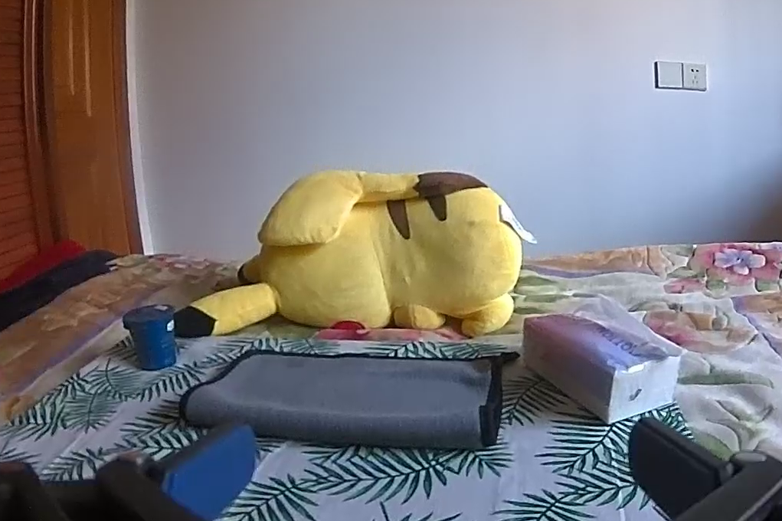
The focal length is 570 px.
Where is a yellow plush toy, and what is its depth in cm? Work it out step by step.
Pixel: (363, 248)
Opposite edges: (354, 171), (355, 321)
Size in pixels = √((355 - 354)² + (321 - 171)²) = 150 px
Actual size ≈ 20.8 cm
Distance = focal length × actual size / size in pixels = 570 × 20.8 / 150 = 79.0 cm
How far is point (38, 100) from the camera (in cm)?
82.7
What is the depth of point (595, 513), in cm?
36.0
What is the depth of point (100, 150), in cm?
164.5
